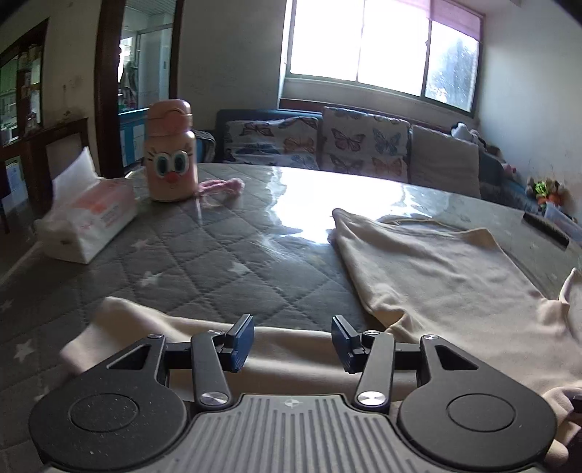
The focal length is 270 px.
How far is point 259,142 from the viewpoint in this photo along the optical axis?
156.3cm

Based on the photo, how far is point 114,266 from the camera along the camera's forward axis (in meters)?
0.24

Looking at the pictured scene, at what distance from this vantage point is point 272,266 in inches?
10.30

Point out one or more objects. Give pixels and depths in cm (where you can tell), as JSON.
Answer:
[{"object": "bright window", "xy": [382, 43]}, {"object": "cream sleeve", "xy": [152, 323], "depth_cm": 16.4}, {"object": "tissue pack", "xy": [91, 222], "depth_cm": 22.9}, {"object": "pink bottle", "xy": [170, 153], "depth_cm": 32.7}, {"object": "sofa", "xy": [363, 149], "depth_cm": 161.3}]

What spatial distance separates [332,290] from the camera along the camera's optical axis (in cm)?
24.0

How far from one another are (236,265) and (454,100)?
3.10 m

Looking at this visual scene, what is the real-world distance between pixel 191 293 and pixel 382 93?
8.639 feet

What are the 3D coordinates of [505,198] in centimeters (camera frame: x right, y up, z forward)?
(169.4, 46.1, 165.9)

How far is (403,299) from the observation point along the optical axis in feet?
0.77

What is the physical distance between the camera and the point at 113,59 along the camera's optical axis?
4.921 feet

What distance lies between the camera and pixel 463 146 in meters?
1.59

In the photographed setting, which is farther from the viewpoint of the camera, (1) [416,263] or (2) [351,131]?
(2) [351,131]

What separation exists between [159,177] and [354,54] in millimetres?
2622

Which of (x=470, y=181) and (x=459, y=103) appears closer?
(x=470, y=181)

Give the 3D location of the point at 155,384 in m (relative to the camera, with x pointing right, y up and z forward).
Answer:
(-0.038, -0.035, 0.061)

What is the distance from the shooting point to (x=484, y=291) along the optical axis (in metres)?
0.26

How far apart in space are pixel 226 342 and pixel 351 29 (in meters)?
2.90

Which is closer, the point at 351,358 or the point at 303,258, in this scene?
the point at 351,358
